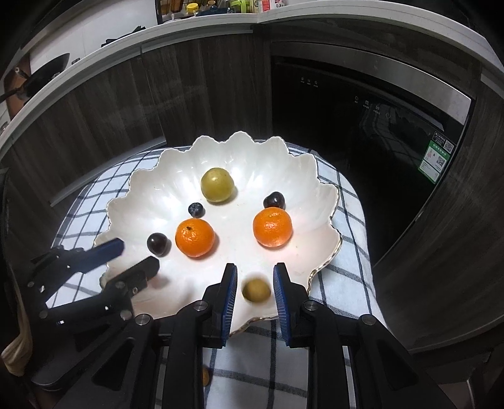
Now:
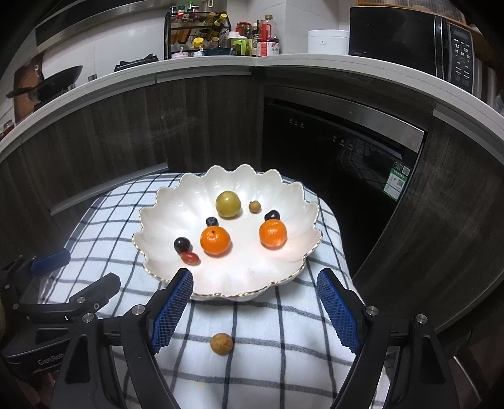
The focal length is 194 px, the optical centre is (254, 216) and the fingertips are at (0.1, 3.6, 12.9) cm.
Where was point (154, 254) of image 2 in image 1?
[121, 257]
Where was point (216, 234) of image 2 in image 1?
[192, 231]
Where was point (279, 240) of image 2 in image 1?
[279, 238]
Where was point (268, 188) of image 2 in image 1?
[270, 162]
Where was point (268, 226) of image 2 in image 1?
[265, 219]
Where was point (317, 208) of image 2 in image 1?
[336, 190]
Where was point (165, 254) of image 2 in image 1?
[137, 255]
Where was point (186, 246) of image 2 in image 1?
[161, 244]
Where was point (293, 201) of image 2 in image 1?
[303, 180]
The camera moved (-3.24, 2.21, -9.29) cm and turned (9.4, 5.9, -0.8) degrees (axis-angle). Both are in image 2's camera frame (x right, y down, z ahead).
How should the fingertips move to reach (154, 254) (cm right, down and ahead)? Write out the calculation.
Match in image 1: (121, 257)
Lens distortion: too large to triangulate
Estimated depth ≈ 25.8 cm
Right of the camera ≈ -14.9 cm
Down from the camera ≈ 5.7 cm
Offset = (right, down, depth) - fingertips = (-14.9, 5.7, 25.8) - (0.1, 3.6, 12.9) = (-15.0, 2.1, 12.9) cm
Would closing now pinch that exact spot? no
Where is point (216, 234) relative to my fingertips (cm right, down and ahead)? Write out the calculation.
Match in image 1: (192, 231)
Lens distortion: small
Without the rotation = (192, 231) rotated by (-9.4, -5.9, 0.8) degrees = (167, 264)
Parallax in x = 167 - 216 = -49 px
Pixels from centre = 167 - 254 = -87 px
Depth = (focal length × move right - pixels from centre × move ahead) / parallax = (194 × (-3.24) - (-87) × (-9.29)) / (-49) = (-628.56 - 808.23) / (-49) = -1436.79 / (-49) = 29.3 cm
Right of the camera = (x - centre x) × depth / focal length = (216 - 254) × 29.3 / 194 = -5.7 cm
Down from the camera = (y - centre y) × depth / focal length = (234 - 216) × 29.3 / 194 = 2.7 cm
Offset = (right, down, depth) - fingertips = (-5.7, 2.7, 29.3) - (0.1, 3.6, 12.9) = (-5.8, -0.9, 16.4) cm
Would closing now pinch that exact spot? no
